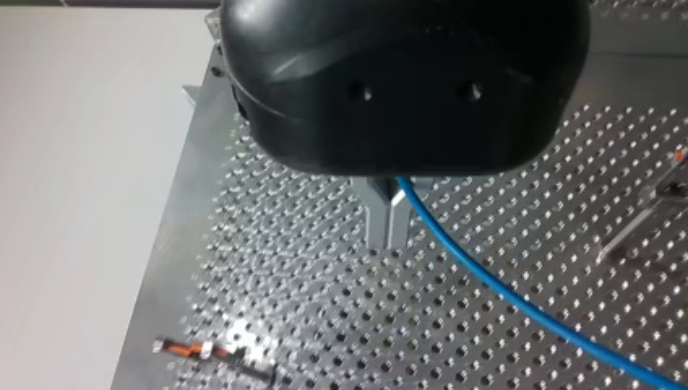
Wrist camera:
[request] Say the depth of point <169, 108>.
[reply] about 21.9 in
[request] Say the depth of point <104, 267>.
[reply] about 18.7 in
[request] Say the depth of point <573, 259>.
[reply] about 16.9 in
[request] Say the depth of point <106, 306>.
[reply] about 18.1 in
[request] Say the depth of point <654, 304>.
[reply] about 15.9 in
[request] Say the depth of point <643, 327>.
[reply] about 15.7 in
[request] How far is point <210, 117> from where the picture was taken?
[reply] about 21.0 in
